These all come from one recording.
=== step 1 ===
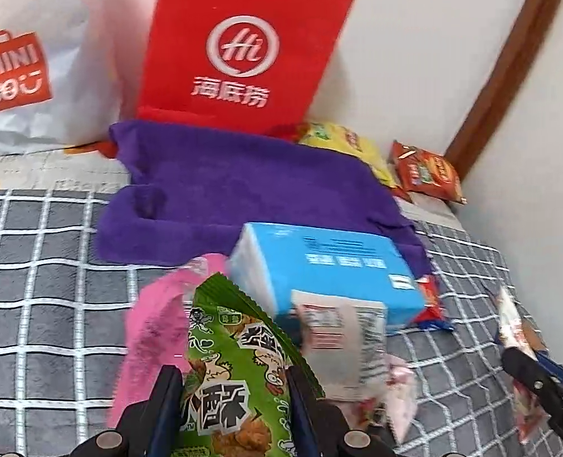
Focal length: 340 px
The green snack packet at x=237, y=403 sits 9 cm from the camera.
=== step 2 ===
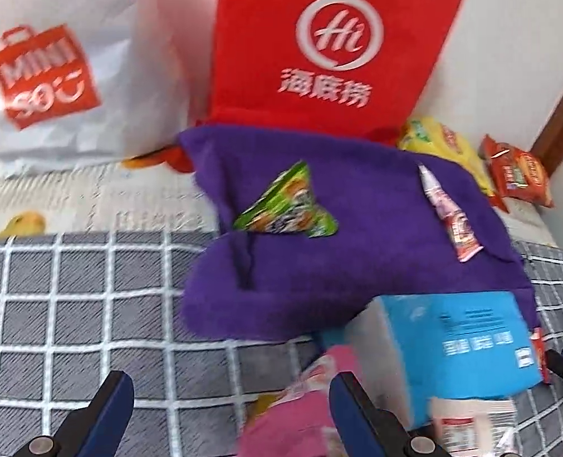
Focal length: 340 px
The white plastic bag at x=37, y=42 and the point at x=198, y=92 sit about 20 cm from each other.
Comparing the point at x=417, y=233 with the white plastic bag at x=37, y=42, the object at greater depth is the point at x=417, y=233.
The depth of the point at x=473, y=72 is 46 cm.
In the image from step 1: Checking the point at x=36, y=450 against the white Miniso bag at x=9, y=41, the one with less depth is the point at x=36, y=450.
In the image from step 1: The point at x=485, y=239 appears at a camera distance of 70 cm.
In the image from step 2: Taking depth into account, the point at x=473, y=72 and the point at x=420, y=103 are 12 cm apart.
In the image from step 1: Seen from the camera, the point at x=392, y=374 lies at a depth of 23 cm.
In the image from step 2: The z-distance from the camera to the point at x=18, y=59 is 19 cm.
